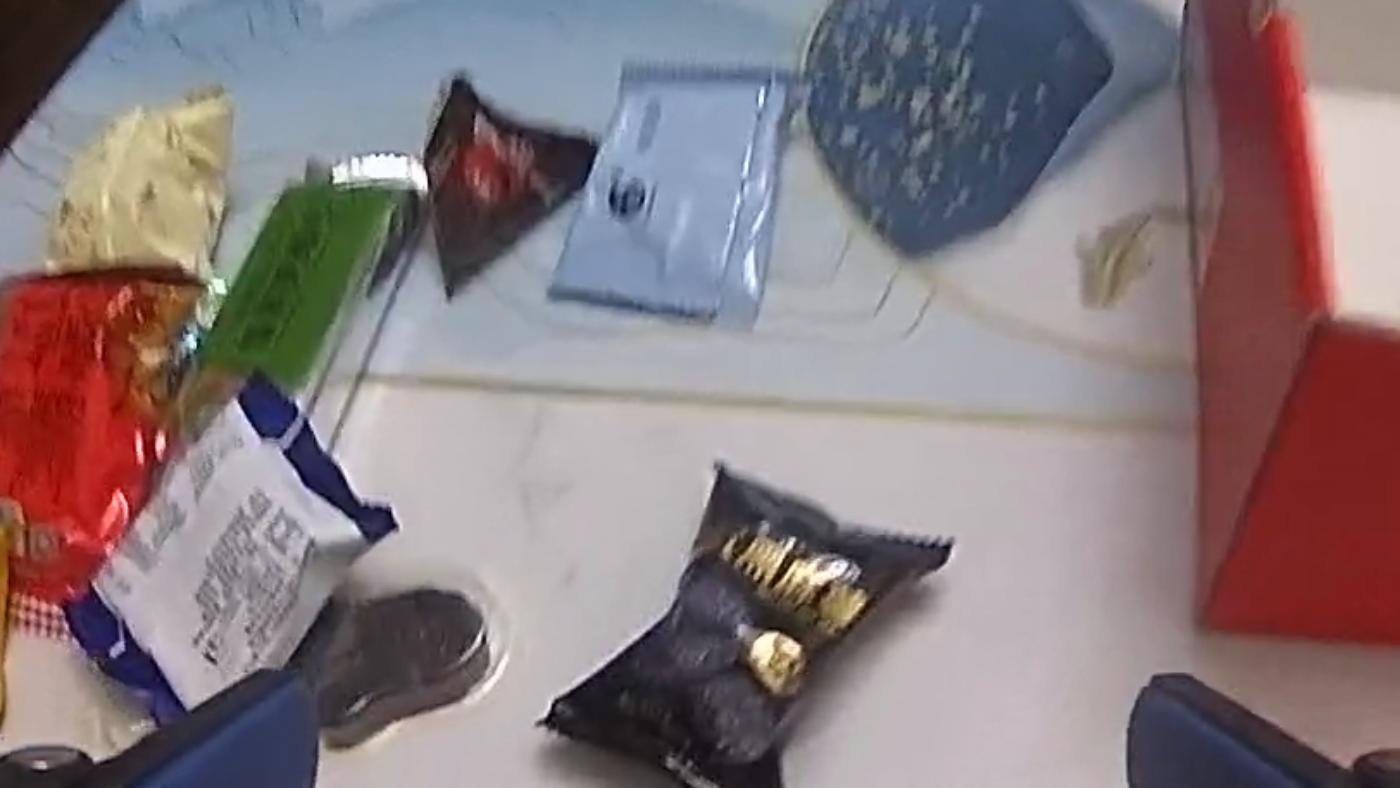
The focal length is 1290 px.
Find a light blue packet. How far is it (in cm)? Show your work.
Location: (675, 199)
Opposite edges: (592, 172), (776, 202)
Span in the image = √((776 − 592)² + (202 − 172)²) = 186 px
Real span ≈ 5.4 cm
Distance = focal length × real span ÷ span in the image = 1290 × 5.4 ÷ 186 = 37.5 cm
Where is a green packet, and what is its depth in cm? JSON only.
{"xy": [309, 276], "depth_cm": 35.4}
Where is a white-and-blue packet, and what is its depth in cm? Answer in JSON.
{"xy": [235, 549], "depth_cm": 28.1}
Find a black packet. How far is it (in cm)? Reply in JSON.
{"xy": [766, 644], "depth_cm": 25.7}
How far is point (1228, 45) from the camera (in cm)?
29.6
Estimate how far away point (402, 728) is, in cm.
28.4
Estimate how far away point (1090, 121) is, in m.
0.388
